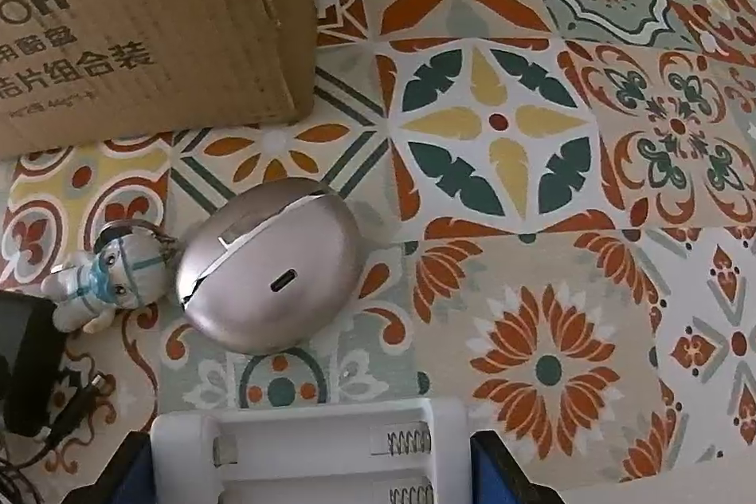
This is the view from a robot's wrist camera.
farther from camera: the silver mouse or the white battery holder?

the silver mouse

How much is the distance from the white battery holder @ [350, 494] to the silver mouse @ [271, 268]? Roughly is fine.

roughly 3 inches

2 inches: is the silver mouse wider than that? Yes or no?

yes

